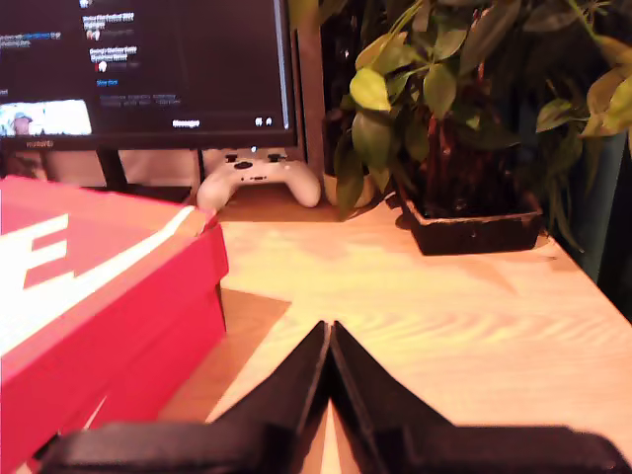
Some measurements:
[request] Need depth of the spot at x=414, y=187 from the camera. Answer in m.
[reply] 0.486
[request] Find the depth of the spot at x=183, y=237. Answer in m.
[reply] 0.299
[request] From the camera's viewpoint, is the spot at x=596, y=351 closer in than the spot at x=399, y=303?
[reply] Yes
